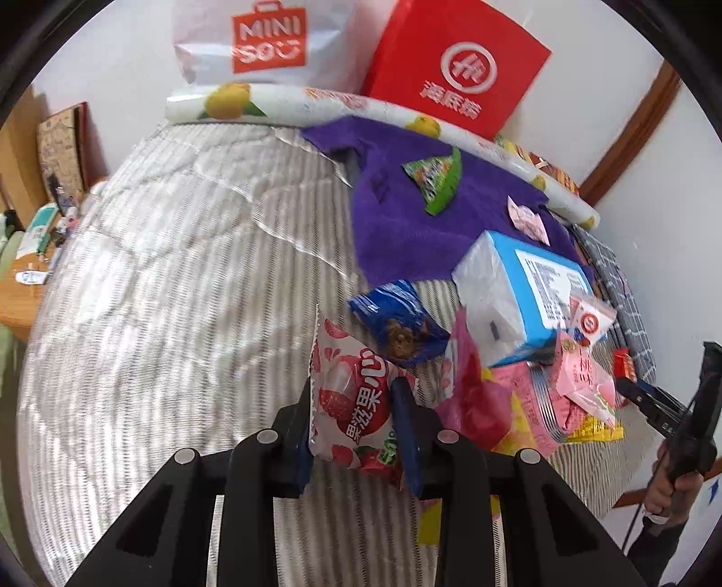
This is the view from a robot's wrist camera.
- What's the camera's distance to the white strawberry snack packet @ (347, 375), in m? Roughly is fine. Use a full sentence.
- From where the picture was taken, the white strawberry snack packet @ (347, 375) is about 0.10 metres away.
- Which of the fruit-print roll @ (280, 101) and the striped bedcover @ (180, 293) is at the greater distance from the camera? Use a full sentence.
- Of the fruit-print roll @ (280, 101) and the striped bedcover @ (180, 293), the one with the larger depth is the fruit-print roll.
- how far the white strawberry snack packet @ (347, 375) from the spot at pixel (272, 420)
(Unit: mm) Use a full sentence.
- The estimated distance from the spot at pixel (272, 420) to the white strawberry snack packet @ (347, 375) is 59 millimetres.
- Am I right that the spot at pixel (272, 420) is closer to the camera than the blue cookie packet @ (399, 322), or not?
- Yes.
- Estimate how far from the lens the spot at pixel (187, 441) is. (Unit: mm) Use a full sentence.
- In camera coordinates, the spot at pixel (187, 441) has a depth of 112 millimetres.
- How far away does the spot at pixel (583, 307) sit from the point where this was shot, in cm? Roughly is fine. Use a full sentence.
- The range from the camera to the spot at pixel (583, 307) is 14 centimetres.
